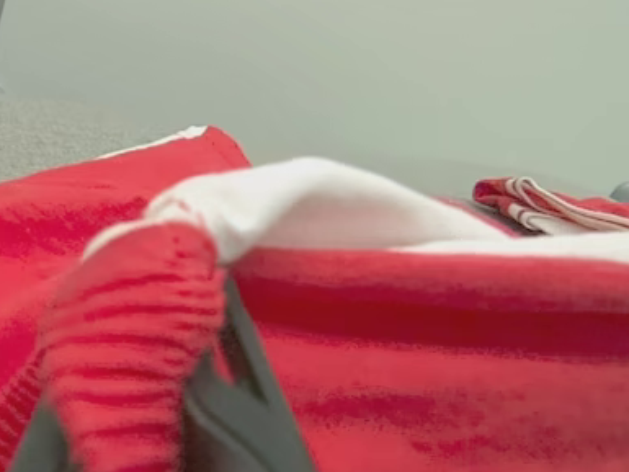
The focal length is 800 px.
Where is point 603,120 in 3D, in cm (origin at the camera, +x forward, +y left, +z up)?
(114.2, -36.6, 15.1)

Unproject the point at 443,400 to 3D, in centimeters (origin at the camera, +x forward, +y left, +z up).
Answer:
(12.6, -1.9, -2.5)

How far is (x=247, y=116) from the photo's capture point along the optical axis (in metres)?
0.857

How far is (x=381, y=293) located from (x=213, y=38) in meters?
0.704

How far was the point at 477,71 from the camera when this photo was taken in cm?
97.6

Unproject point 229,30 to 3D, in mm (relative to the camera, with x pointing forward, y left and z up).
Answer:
(786, 83, 202)

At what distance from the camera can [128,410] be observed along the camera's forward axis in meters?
0.071

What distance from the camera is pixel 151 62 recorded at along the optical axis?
2.509 feet

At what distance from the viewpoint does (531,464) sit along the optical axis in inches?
5.49

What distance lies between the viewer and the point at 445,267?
12.0 cm

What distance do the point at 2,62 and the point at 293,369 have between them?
0.667 metres

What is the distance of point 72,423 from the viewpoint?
2.68 inches

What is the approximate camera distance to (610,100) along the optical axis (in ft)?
3.683

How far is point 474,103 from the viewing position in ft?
3.306
